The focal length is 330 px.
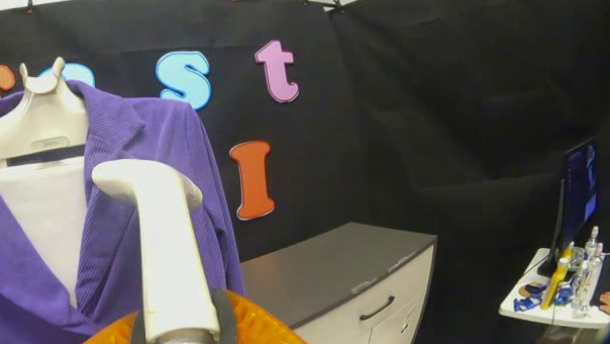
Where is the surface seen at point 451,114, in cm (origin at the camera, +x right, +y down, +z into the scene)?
(68.5, -27.5, 136.5)

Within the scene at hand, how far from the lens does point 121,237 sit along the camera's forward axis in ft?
1.14

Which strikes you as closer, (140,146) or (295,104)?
(140,146)

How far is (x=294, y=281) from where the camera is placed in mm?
681

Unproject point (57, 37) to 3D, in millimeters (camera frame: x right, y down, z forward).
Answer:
(-791, -548, 801)

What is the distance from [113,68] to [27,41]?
34.0 cm

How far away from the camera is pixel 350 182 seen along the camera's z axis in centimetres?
161.0

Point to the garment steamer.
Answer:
[164,251]

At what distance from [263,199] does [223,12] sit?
919 millimetres

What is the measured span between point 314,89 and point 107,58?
92.2cm

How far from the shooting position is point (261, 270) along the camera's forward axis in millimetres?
740

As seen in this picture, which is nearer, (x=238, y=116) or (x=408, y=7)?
(x=238, y=116)

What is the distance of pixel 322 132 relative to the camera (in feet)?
5.00

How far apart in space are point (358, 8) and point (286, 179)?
1106 millimetres

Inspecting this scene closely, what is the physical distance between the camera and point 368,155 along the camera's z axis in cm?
167.1

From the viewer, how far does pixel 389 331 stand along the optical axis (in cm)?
76.2

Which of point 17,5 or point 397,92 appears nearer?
point 17,5

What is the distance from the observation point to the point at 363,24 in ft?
5.15

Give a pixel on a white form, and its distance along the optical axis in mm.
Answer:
(33, 117), 310 mm
